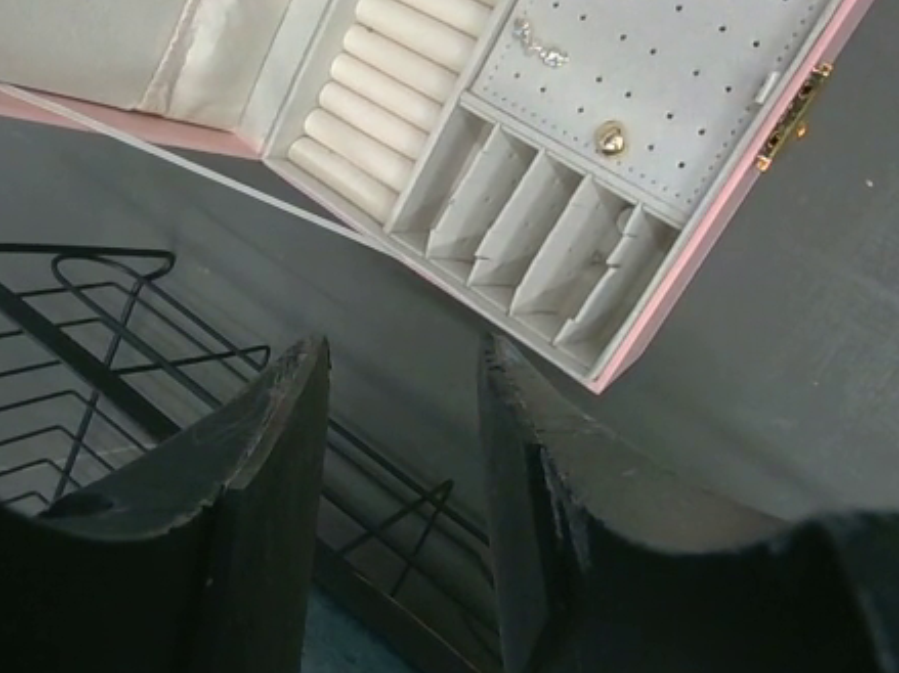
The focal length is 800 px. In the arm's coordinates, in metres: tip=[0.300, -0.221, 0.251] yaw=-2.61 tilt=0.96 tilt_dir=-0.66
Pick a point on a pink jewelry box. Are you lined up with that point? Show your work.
Pink jewelry box: pixel (562, 191)
Spot straight below the gripper: (611, 303)
Gap right in the picture ~ -0.019 m
Gap up in the picture ~ 0.041 m
Picture right, in the arm's axes = (cos(yaw), sin(yaw)) = (cos(-2.61), sin(-2.61)) = (-0.862, -0.507)
Picture up, in the arm's axes = (-sin(yaw), cos(yaw)) = (0.507, -0.862)
Move = gap right * picture right + gap up * picture up = -0.019 * (-0.862, -0.507) + 0.041 * (0.507, -0.862) = (0.037, -0.026) m
Goal = tip + move = (0.300, -0.221) + (0.037, -0.026) = (0.337, -0.247) m
Length of the move = sqrt(0.037**2 + (-0.026)**2) = 0.045 m
Lined up (within 0.02 m)? 0.045 >= 0.02, so no
